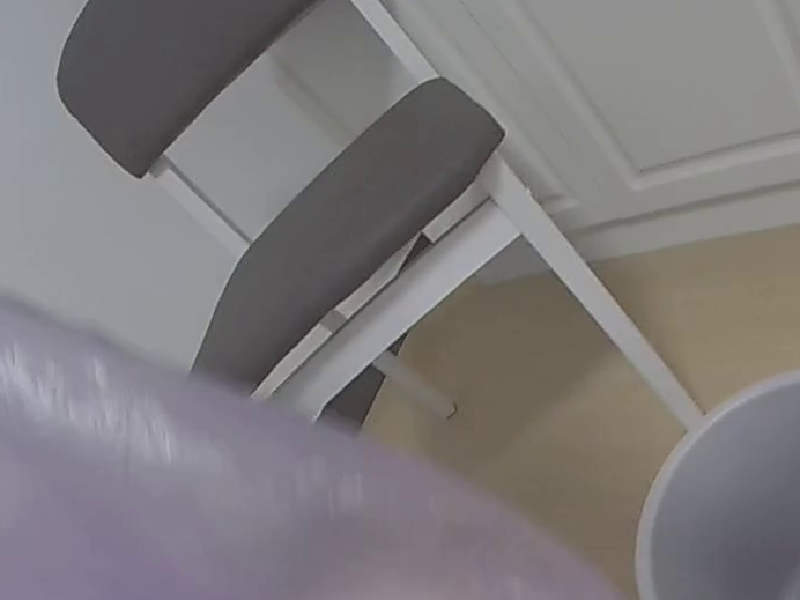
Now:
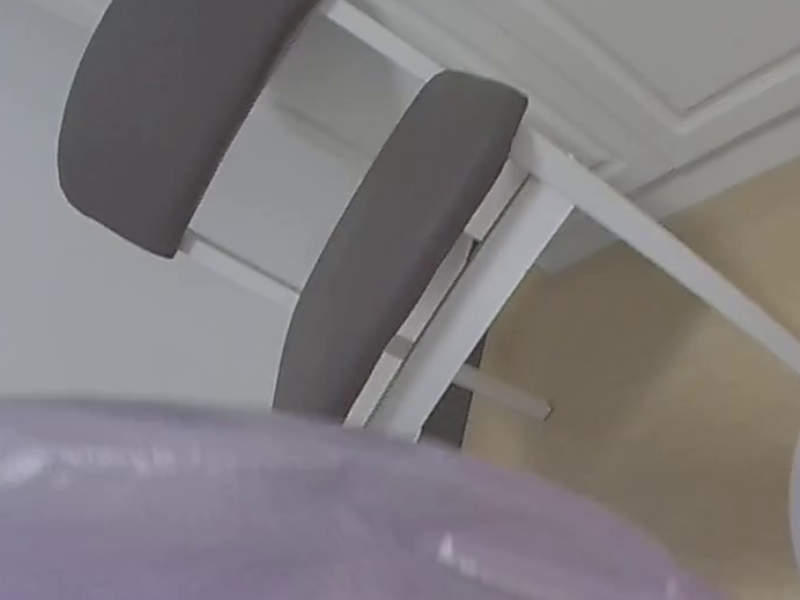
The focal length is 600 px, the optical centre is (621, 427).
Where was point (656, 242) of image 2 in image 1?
[582, 281]
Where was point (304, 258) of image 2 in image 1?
[263, 212]
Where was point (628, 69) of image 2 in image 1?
[601, 121]
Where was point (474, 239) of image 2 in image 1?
[426, 240]
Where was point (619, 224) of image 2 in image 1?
[554, 259]
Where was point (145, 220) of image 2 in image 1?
[126, 136]
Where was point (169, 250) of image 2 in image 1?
[140, 170]
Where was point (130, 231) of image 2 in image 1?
[109, 143]
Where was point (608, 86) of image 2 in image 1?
[580, 130]
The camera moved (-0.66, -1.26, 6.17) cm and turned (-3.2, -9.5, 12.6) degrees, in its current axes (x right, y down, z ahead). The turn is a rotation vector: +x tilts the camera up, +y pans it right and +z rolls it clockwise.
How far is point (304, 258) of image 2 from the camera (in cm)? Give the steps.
In image 1: (263, 212)
Lens distortion: too large to triangulate
Depth ~ 101.3 cm
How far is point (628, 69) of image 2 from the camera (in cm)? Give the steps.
In image 1: (601, 121)
Lens distortion: too large to triangulate
Depth ~ 66.5 cm
